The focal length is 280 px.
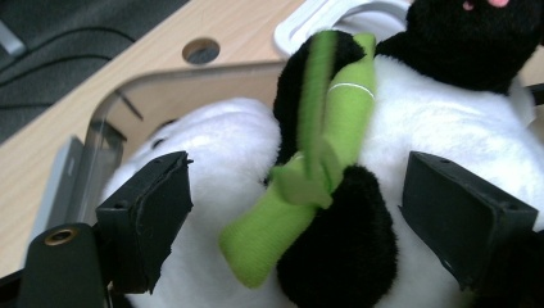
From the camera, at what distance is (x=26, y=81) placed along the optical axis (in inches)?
47.08

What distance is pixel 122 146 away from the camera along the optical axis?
6.88 inches

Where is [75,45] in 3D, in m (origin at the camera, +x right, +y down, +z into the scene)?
(-0.918, -0.506, 1.286)

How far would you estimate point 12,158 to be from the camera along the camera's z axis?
29.8 cm

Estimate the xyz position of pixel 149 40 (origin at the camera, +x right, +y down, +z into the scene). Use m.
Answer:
(-0.164, -0.153, 0.371)

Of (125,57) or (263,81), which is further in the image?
(125,57)

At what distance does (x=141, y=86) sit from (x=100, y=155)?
4.8cm

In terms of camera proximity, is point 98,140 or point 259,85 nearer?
point 98,140

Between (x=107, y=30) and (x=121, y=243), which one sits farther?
(x=107, y=30)

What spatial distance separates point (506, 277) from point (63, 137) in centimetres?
37.8

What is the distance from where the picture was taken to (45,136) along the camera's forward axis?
30.9cm

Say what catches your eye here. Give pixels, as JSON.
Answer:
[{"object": "green plush stalk", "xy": [321, 128]}]

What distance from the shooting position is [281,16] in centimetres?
38.1

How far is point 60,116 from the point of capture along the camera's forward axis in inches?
12.66

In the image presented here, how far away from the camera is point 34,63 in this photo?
1.240 m

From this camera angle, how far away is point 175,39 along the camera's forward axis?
369mm

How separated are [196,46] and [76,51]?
4.069 ft

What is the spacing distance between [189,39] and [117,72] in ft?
0.329
